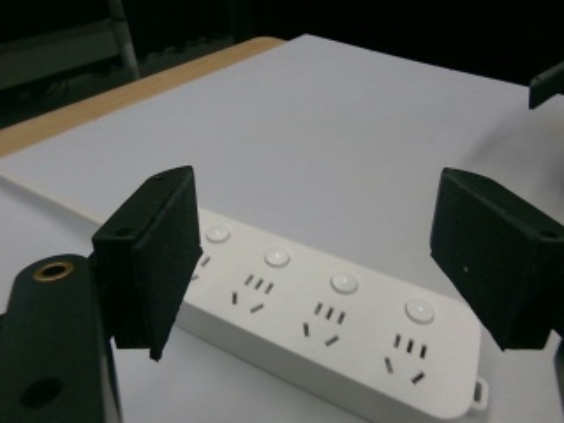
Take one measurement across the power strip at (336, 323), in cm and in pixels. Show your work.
True size ≈ 7.4 cm
Edge pixels: (312, 391), (357, 265)
Size in pixels = √((357 - 312)² + (391 - 265)²) = 134 px
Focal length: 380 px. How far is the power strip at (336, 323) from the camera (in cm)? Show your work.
Distance = focal length × true size / size in pixels = 380 × 7.4 / 134 = 21.0 cm
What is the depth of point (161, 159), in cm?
36.5
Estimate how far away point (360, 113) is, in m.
0.448
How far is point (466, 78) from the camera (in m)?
0.537
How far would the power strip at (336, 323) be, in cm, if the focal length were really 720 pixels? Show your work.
Distance = focal length × true size / size in pixels = 720 × 7.4 / 134 = 39.8 cm
